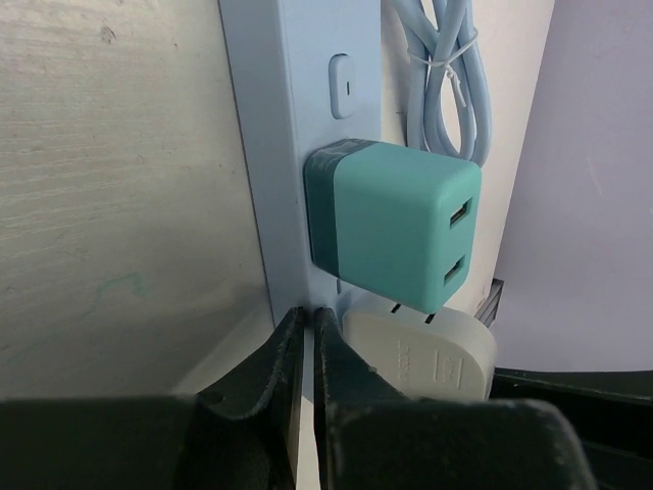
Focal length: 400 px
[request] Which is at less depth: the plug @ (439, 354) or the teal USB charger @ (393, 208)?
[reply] Of the plug @ (439, 354) and the teal USB charger @ (393, 208), the one in front from the camera's view is the teal USB charger.
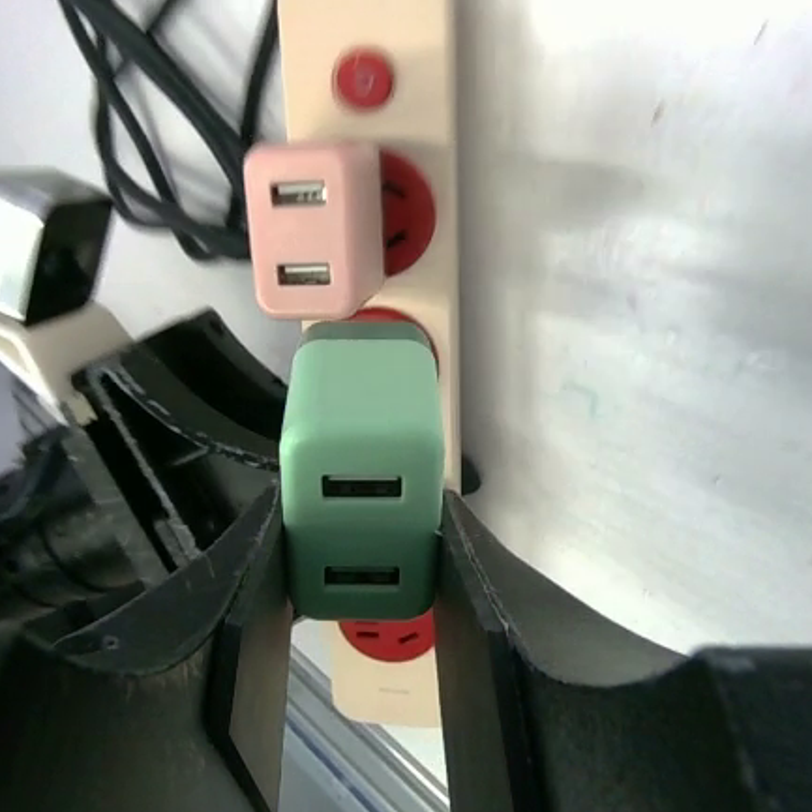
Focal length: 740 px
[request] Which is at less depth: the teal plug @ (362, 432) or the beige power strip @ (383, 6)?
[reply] Of the teal plug @ (362, 432) and the beige power strip @ (383, 6), the one in front from the camera's view is the teal plug.
